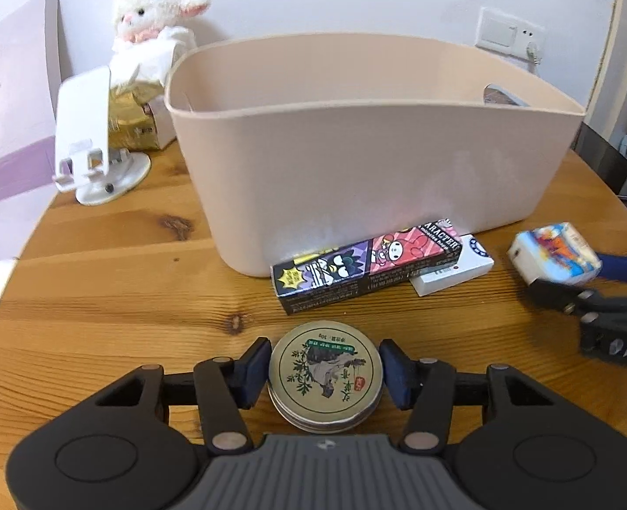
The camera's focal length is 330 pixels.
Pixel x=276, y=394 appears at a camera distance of 12 cm.
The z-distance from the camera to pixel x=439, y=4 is 42 cm.
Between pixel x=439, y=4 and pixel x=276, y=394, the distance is 63 cm.
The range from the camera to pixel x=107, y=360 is 17 cm.
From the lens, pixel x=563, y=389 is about 15 cm away.
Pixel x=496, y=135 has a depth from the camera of 15 cm.
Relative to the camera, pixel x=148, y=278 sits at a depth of 21 cm.
